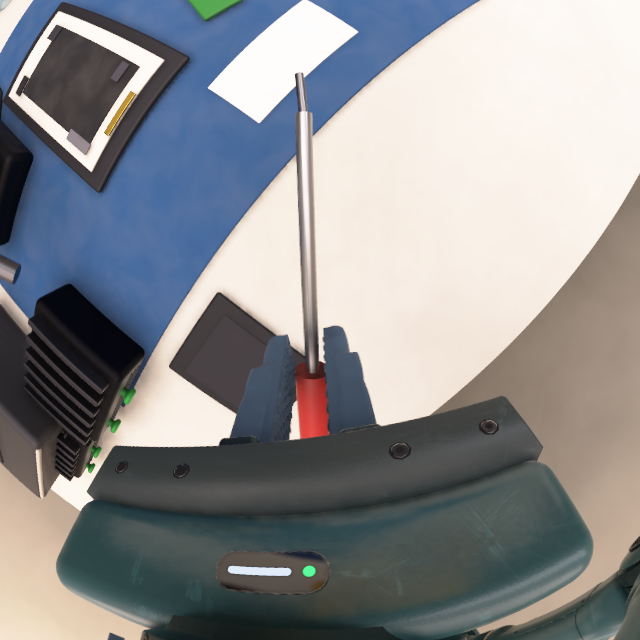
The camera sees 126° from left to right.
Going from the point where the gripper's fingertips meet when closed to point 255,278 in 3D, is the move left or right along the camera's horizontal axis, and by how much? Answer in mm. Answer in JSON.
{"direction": "left", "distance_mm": 51}

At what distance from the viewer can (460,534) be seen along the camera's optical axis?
34mm

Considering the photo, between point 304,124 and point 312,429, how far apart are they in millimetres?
149

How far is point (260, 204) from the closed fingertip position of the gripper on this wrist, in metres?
0.137

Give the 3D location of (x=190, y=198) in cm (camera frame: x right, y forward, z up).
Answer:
(-10.9, 21.5, 10.2)

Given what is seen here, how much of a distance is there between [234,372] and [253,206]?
159 mm

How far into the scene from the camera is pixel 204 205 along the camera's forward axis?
218mm

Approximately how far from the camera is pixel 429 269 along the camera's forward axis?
246 millimetres

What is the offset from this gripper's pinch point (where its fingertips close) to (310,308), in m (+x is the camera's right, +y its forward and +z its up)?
(0.001, -0.022, 0.019)

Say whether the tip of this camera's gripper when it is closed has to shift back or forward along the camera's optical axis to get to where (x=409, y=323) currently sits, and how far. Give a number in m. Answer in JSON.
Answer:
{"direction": "forward", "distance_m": 0.116}

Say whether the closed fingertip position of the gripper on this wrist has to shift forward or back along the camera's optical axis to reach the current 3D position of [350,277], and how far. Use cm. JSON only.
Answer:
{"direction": "forward", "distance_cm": 9.8}

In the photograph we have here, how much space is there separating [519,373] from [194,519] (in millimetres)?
1072

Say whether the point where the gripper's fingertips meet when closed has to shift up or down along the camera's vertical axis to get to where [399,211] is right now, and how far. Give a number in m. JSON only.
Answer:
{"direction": "up", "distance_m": 0.105}

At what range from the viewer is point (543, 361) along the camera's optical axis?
771 mm

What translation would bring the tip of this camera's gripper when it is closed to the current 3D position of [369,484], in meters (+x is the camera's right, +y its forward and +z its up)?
(0.015, -0.103, -0.017)

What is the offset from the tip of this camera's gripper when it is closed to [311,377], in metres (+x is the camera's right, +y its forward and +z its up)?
(0.001, -0.011, -0.014)

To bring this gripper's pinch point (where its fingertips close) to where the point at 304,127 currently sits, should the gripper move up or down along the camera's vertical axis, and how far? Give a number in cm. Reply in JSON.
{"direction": "up", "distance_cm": 9.1}

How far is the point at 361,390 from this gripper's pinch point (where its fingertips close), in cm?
6.1

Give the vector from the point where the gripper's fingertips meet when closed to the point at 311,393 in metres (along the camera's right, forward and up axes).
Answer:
(0.001, -0.009, -0.022)

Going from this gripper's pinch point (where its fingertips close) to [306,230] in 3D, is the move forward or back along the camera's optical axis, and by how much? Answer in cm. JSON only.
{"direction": "back", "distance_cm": 3.5}
